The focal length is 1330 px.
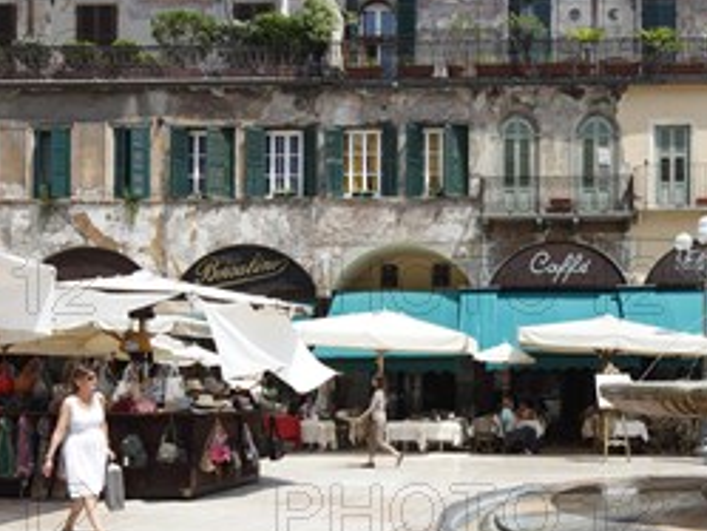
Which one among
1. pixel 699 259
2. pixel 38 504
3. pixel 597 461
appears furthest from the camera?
pixel 699 259

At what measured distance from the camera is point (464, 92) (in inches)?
1211

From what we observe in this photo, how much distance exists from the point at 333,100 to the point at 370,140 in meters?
1.26

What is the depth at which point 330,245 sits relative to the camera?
102ft

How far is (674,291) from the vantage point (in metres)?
28.8

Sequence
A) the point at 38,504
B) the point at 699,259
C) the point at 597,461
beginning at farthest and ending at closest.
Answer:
the point at 699,259 > the point at 597,461 > the point at 38,504

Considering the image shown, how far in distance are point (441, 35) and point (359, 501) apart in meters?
18.3

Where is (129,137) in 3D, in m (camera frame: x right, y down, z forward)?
(-5.13, -2.99, 31.78)

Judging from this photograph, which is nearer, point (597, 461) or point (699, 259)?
point (597, 461)

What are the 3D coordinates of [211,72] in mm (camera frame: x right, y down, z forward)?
(-3273, -4506, 31541)

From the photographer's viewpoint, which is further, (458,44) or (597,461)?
(458,44)

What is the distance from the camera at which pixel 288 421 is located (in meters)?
24.1

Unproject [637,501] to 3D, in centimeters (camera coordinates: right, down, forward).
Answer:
(261, 218, 1226)

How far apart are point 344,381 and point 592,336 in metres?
9.11

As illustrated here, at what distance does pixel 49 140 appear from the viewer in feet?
105

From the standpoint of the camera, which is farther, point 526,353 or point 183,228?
point 183,228

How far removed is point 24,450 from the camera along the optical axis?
52.3 feet

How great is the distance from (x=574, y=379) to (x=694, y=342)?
7.68 metres

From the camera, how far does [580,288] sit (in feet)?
97.0

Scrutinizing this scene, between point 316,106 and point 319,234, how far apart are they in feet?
9.71

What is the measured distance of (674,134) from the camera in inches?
1188

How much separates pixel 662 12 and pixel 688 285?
7.15m

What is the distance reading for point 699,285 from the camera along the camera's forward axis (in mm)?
29550
